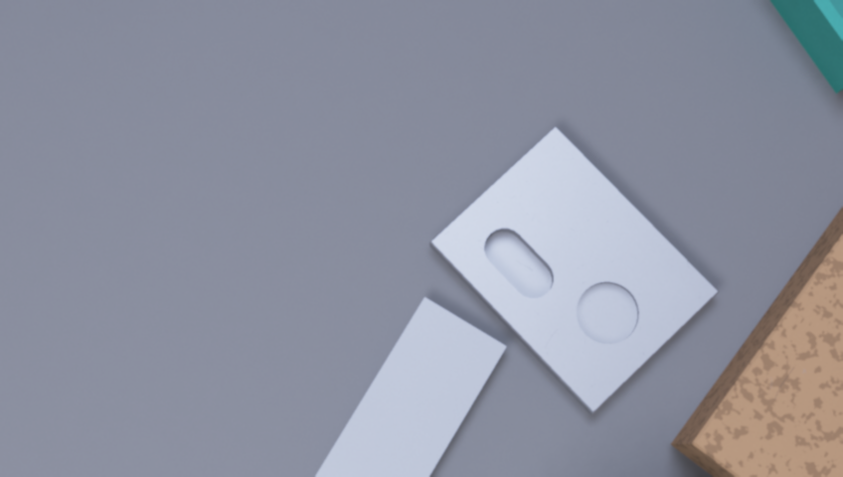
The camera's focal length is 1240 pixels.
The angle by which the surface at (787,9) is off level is 90 deg.
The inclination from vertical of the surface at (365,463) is 90 deg.
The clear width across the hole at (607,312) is 20 mm.
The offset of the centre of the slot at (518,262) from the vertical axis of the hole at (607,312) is 32 mm.
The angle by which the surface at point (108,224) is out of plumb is 90 deg.
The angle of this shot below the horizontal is 80 deg.
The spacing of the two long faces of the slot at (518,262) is 13 mm.
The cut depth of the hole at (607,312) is 3 mm.
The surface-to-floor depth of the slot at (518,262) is 7 mm.
